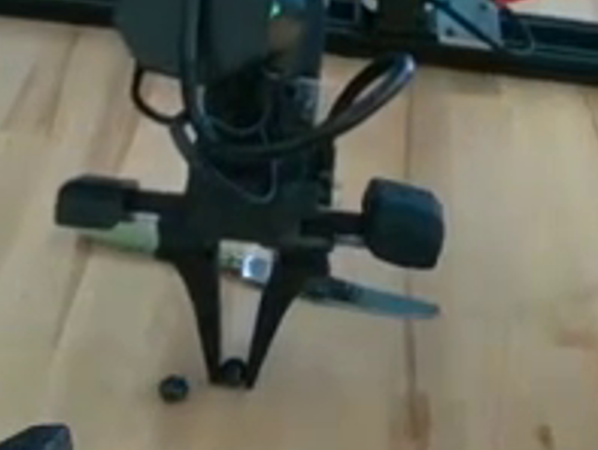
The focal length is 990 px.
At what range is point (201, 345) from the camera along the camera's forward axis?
50.1cm

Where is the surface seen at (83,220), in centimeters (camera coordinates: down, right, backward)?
(-0.1, -10.1, -47.3)

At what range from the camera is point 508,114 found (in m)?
0.742

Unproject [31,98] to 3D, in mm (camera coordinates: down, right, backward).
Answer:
(-86, -185, -701)

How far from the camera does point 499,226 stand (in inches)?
24.97

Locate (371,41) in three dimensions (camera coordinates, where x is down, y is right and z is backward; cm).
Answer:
(-14.3, 5.8, -79.0)

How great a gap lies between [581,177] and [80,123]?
34.7 centimetres

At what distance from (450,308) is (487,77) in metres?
0.274

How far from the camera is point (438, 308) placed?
567 mm

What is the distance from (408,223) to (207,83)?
0.408 feet

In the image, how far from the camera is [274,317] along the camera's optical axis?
0.494 metres

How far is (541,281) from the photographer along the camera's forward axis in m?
0.594

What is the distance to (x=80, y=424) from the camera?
482 millimetres

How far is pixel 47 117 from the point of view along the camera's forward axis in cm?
68.6

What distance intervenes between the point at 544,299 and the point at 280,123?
9.12 inches

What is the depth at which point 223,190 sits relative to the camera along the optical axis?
0.441m
